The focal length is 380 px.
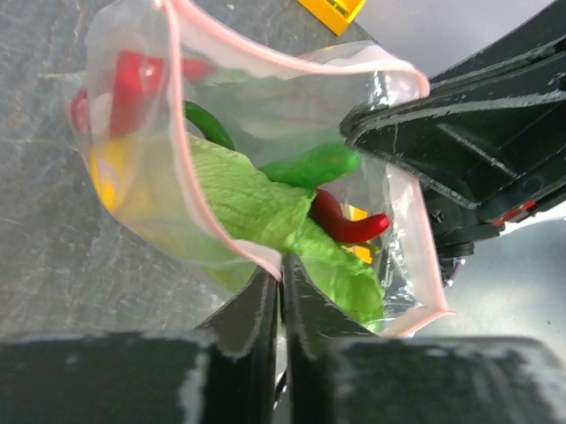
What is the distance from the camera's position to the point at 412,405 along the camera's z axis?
0.098 ft

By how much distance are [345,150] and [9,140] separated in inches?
14.93

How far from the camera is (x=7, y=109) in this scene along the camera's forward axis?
1.288 ft

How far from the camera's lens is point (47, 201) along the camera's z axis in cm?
38.6

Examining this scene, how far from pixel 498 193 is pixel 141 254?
34.6 centimetres

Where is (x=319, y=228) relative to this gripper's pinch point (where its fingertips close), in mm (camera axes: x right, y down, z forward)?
(17, -12, 21)

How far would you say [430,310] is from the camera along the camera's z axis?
19.4cm

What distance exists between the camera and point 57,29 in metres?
0.432

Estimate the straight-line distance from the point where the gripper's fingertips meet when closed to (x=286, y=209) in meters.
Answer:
0.023

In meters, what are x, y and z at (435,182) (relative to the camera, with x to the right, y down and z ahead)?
(0.068, -0.013, 0.170)

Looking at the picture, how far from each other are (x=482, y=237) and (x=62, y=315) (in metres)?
0.432

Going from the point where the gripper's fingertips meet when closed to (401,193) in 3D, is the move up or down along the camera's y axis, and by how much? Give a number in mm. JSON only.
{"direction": "up", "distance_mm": 27}

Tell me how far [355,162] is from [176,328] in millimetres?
312

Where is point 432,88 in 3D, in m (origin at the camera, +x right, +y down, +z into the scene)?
(0.058, -0.048, 0.147)

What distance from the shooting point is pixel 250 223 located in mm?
161

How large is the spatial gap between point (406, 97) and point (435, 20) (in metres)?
0.543

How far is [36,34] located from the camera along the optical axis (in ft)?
1.382

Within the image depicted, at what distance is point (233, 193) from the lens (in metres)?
0.166

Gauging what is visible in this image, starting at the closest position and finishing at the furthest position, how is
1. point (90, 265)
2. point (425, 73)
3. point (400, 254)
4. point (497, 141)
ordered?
1. point (497, 141)
2. point (400, 254)
3. point (90, 265)
4. point (425, 73)

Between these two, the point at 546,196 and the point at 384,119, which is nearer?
the point at 384,119

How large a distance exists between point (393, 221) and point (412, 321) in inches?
2.16

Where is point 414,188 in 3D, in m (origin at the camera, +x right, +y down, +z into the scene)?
(0.061, -0.011, 0.177)

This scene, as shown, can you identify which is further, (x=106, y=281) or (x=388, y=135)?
(x=106, y=281)

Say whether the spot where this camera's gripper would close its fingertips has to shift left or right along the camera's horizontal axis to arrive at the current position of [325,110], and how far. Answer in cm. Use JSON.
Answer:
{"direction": "right", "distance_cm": 1.8}

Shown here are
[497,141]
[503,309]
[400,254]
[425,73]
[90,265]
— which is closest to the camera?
[497,141]

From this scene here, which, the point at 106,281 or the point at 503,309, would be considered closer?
the point at 106,281

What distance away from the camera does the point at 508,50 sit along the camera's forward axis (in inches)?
5.81
